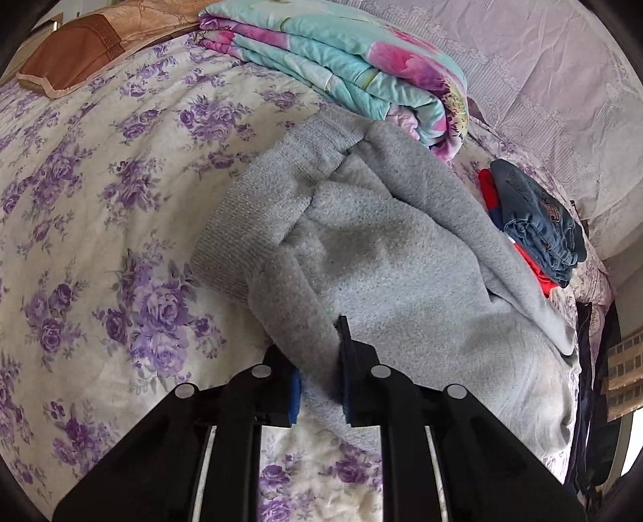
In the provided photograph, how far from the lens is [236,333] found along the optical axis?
12.4cm

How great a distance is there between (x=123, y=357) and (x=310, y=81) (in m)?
0.339

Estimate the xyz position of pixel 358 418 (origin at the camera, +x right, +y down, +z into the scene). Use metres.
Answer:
(0.011, 0.048, 0.064)

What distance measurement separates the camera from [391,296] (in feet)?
0.440

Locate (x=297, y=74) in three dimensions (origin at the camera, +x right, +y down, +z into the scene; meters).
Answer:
(-0.030, -0.245, 0.257)

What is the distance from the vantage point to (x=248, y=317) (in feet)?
0.425

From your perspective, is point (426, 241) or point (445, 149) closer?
point (426, 241)

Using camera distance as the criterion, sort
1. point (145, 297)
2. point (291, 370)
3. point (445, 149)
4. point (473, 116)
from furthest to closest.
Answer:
point (473, 116)
point (445, 149)
point (145, 297)
point (291, 370)

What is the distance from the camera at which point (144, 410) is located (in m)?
0.085

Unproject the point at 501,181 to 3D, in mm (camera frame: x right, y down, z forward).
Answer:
(304, -136, 322)

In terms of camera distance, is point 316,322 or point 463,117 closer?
point 316,322

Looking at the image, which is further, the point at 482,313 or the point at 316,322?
the point at 482,313

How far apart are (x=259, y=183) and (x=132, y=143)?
0.427ft

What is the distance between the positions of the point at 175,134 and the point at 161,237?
0.315 ft

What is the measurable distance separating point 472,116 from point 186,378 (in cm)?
77.7

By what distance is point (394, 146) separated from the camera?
168 mm

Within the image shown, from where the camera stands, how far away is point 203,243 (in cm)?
10.6

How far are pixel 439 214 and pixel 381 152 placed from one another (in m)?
0.066

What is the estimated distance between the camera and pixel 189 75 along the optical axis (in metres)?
0.193

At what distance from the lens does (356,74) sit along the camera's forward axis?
0.781 feet

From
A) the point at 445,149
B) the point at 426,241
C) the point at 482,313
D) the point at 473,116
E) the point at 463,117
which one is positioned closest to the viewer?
the point at 426,241

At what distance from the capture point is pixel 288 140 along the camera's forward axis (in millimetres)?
146

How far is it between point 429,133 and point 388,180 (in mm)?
156
